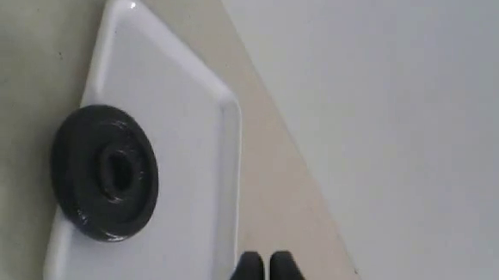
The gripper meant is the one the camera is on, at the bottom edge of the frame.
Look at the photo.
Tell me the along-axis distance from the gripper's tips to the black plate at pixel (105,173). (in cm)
15.5
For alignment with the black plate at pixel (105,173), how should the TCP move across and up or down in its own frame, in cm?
10.4 to the left, 2.8 down
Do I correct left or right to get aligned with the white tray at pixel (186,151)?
left
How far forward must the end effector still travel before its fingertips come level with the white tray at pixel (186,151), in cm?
28.0
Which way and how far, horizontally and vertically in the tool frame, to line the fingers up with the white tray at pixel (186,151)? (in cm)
7.7 to the left, 5.4 down
